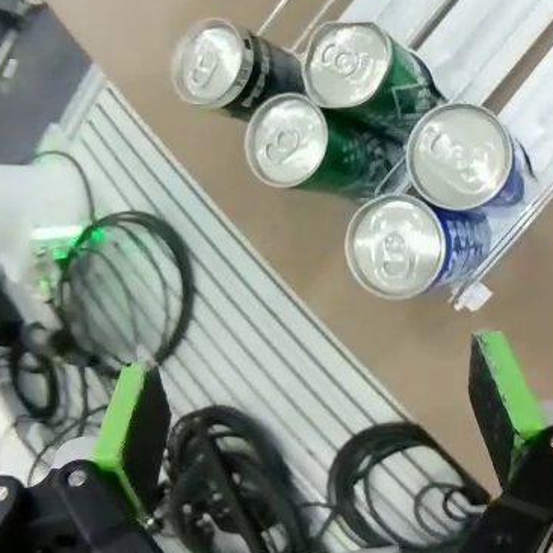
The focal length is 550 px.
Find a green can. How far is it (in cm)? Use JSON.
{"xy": [358, 73], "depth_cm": 27.6}
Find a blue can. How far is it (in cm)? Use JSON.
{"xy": [408, 247], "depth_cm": 26.5}
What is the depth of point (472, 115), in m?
0.256
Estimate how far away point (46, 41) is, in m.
1.967
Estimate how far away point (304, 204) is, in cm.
44.8
